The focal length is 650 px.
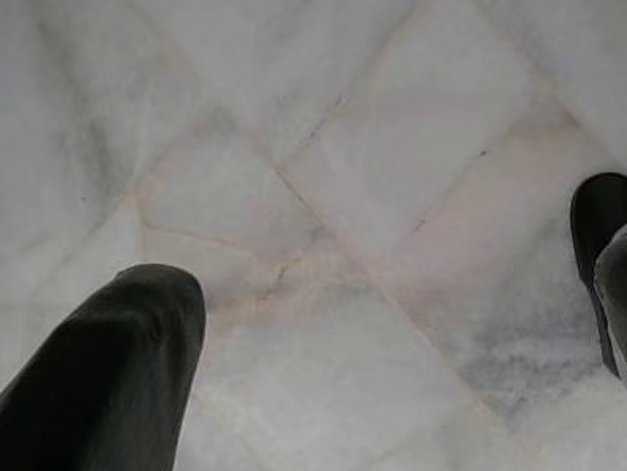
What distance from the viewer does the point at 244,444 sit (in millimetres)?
705

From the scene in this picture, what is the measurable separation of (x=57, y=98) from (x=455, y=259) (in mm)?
488

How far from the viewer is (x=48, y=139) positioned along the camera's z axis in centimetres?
77.1

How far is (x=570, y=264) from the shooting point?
1.947ft

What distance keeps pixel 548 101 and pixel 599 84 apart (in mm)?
48

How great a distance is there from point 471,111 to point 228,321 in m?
0.339

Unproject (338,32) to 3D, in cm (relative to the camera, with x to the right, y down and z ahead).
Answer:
(2.7, -20.5, 65.4)

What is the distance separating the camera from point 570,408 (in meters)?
0.599

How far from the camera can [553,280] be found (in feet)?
1.965

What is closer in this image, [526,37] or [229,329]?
[526,37]

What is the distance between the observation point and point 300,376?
68.8cm

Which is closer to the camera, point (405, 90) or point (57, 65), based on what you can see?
point (405, 90)

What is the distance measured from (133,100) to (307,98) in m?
0.202

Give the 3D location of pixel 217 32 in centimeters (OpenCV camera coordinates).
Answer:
(-10.0, -21.5, 69.6)

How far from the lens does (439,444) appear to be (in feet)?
2.109

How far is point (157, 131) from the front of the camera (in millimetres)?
723

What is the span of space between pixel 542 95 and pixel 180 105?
0.378 metres

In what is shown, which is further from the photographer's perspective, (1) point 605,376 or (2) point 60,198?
(2) point 60,198

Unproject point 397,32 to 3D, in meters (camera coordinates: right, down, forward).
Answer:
(0.084, -0.201, 0.636)

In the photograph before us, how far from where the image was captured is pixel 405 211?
2.104 ft

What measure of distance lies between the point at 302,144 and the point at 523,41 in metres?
0.240
